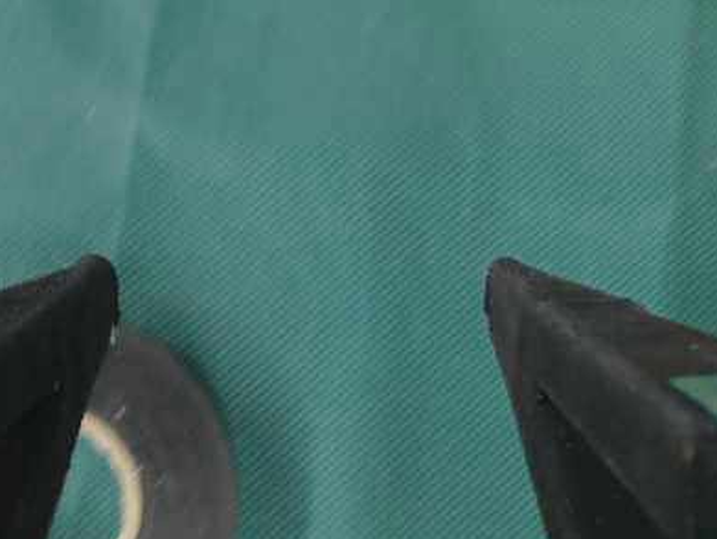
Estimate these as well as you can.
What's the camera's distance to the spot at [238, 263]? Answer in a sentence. The estimated depth of the spot at [238, 263] from the camera is 0.234 metres.
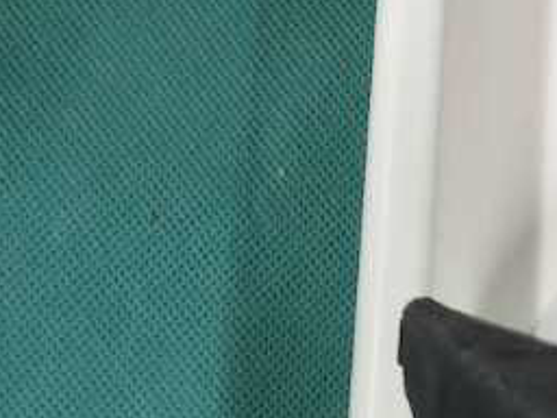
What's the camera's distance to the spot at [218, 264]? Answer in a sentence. The estimated depth of the spot at [218, 264] from the camera is 0.243 metres.
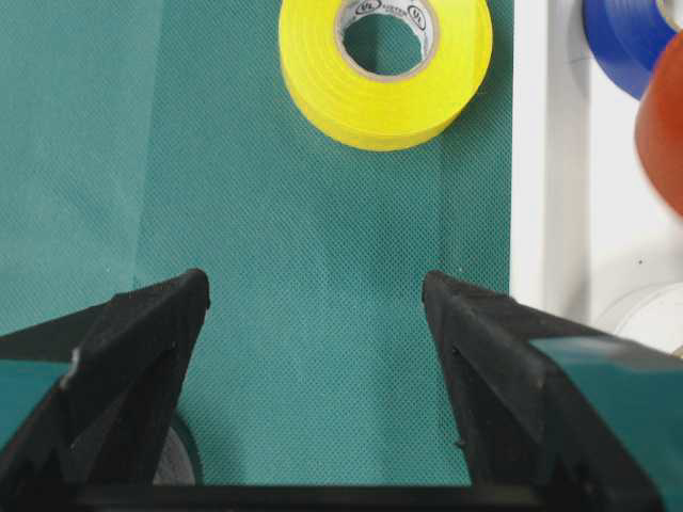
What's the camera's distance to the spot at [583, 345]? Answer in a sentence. The estimated depth of the spot at [583, 345] from the camera is 0.100 metres.
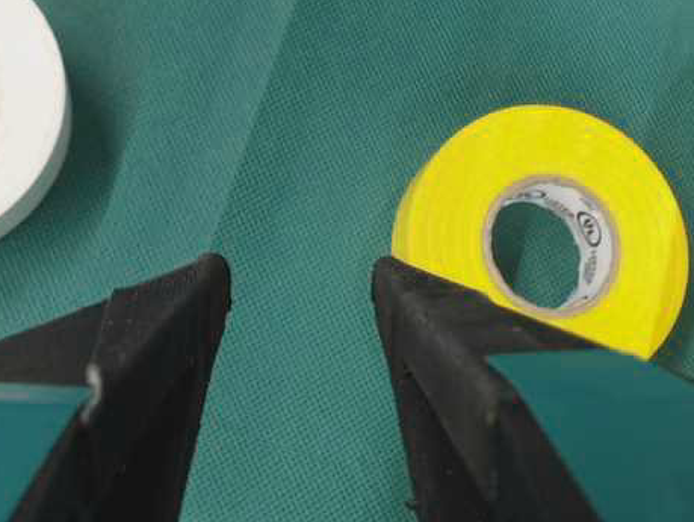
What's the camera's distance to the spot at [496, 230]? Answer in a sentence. The estimated depth of the spot at [496, 230] from the camera is 0.264 metres.
